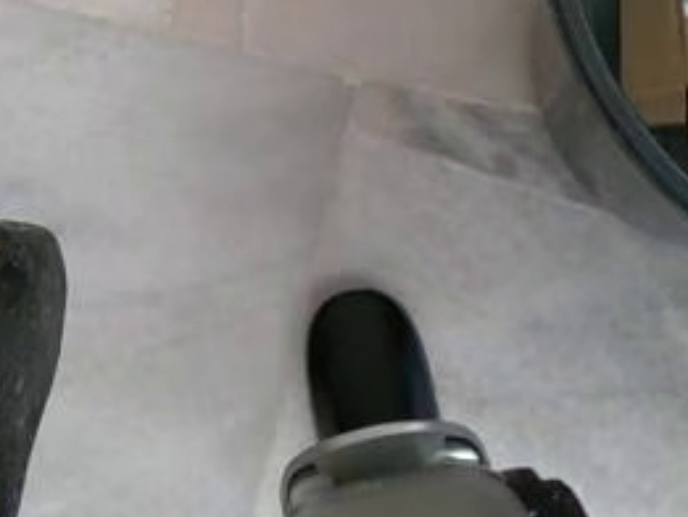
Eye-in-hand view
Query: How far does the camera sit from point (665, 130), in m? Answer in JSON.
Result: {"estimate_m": 0.429}
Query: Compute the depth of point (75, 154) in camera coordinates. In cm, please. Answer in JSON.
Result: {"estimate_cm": 65.7}
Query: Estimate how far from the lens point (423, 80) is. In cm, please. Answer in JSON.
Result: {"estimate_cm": 64.6}
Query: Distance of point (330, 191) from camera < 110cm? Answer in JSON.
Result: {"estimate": true}
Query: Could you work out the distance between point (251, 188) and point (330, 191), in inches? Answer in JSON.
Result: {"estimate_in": 1.9}
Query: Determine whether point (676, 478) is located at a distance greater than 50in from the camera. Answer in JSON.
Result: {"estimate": false}
